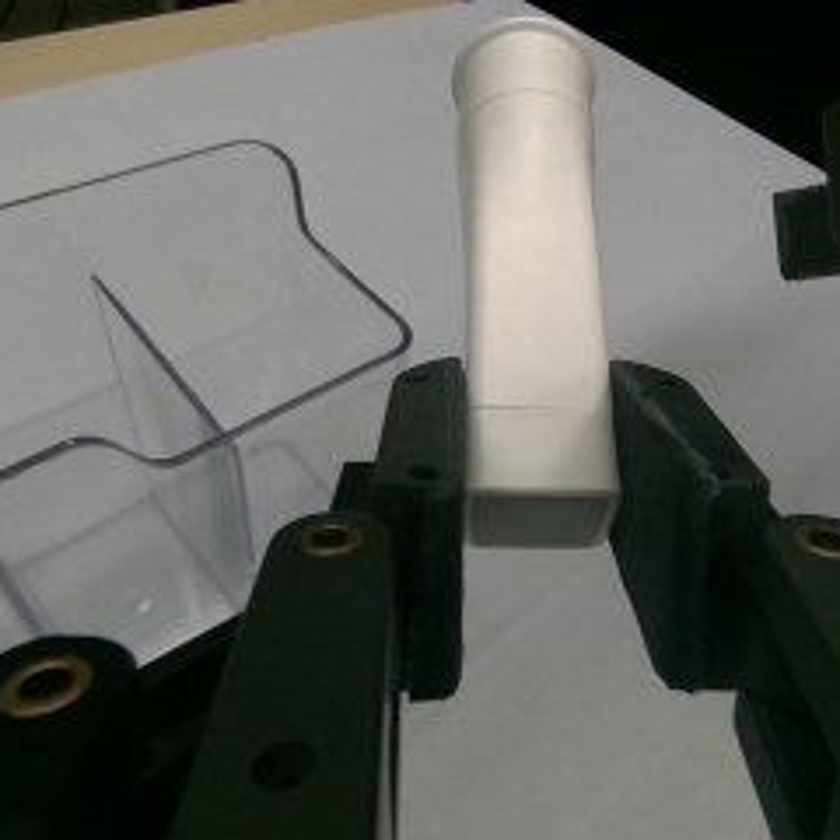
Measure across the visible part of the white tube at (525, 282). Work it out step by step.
Real span ≈ 1.7 cm
Edge pixels: (470, 284), (595, 280)
Apparent span = √((595 − 470)² + (284 − 280)²) = 125 px
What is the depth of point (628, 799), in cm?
18.7
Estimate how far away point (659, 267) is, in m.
0.336
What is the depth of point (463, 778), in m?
0.185
